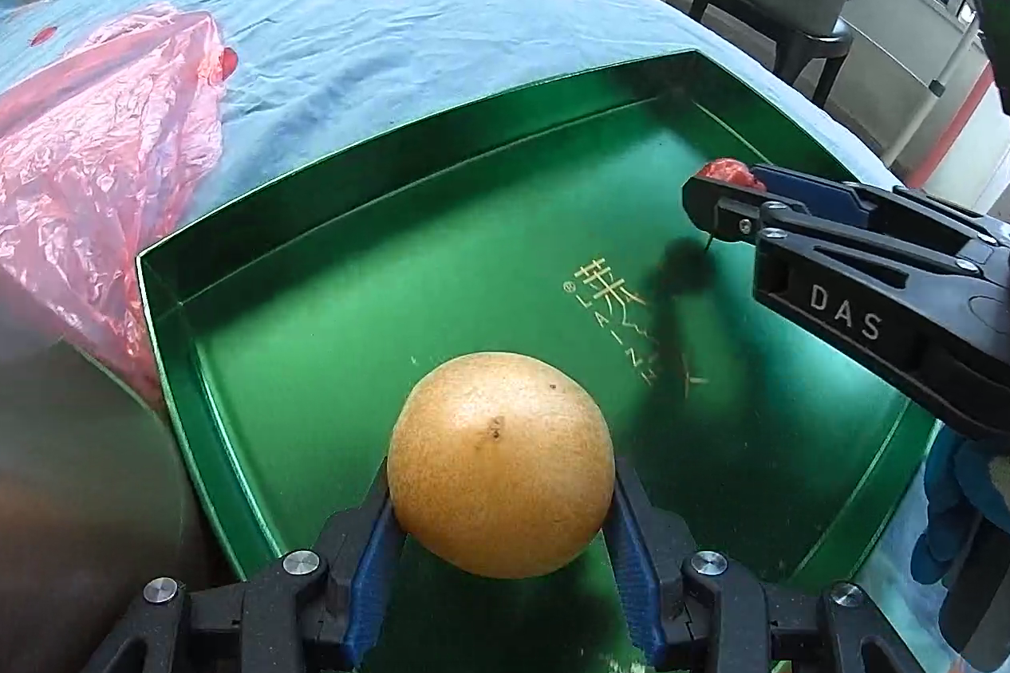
gripper opening for the pale yellow round fruit	4.8 centimetres
distance from camera to the pale yellow round fruit	8.9 centimetres
